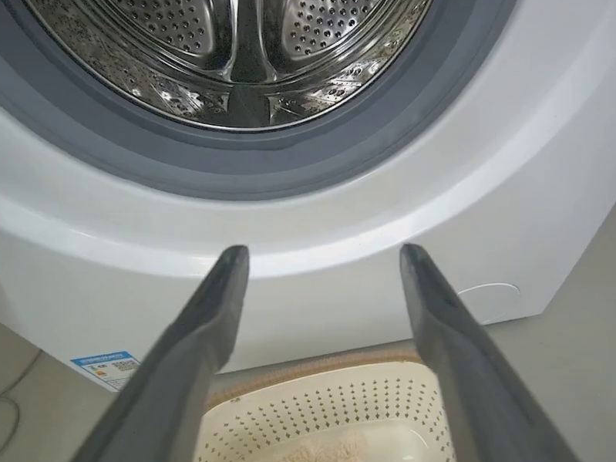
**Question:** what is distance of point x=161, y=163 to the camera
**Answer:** About 28.7 cm.

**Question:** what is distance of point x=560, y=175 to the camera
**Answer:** About 30.3 cm.

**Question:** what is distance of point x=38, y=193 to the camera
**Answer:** About 29.2 cm.

